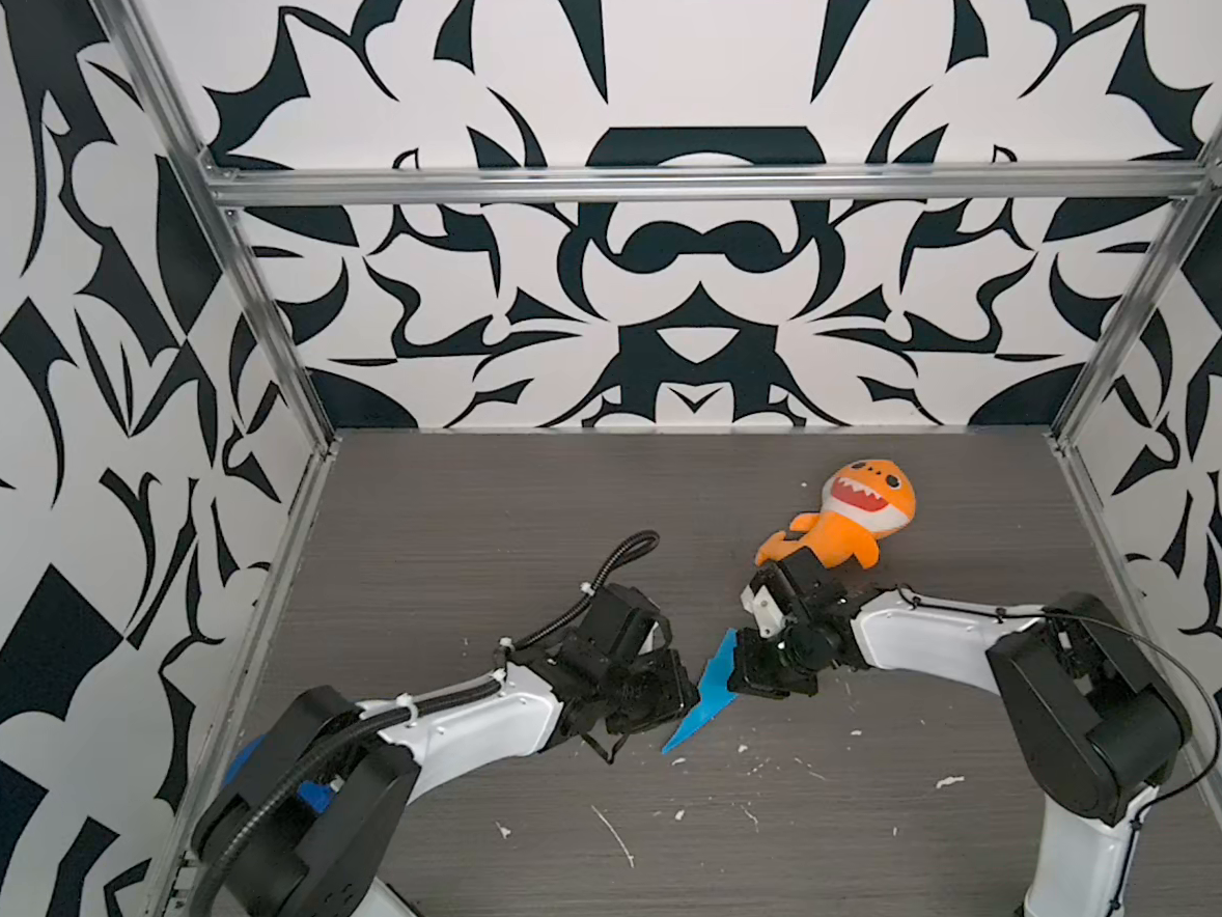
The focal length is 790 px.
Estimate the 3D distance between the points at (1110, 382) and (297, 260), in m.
1.175
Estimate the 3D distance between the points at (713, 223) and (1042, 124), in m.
0.403
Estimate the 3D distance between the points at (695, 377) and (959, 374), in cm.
40.6
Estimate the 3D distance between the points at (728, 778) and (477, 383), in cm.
69.7
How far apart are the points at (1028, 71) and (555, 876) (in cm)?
102.3
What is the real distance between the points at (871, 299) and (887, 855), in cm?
72.5
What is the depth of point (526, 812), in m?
0.867
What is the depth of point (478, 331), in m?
1.150
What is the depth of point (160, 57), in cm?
84.9
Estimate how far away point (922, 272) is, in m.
1.087
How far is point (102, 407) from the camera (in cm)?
80.4
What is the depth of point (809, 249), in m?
1.058
